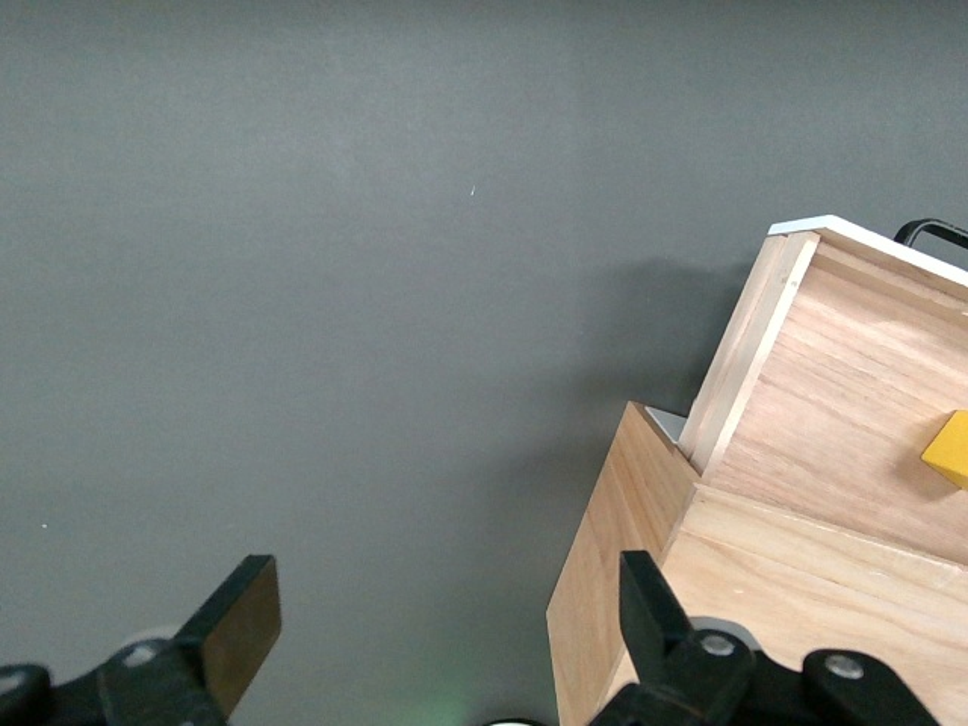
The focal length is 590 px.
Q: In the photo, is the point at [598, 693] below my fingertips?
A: Yes
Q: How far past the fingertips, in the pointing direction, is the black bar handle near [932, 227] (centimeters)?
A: About 27 cm
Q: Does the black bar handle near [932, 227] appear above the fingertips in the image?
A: Yes
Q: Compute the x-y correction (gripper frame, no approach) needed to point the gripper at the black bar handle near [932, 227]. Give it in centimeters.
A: Right 33 cm, then up 14 cm
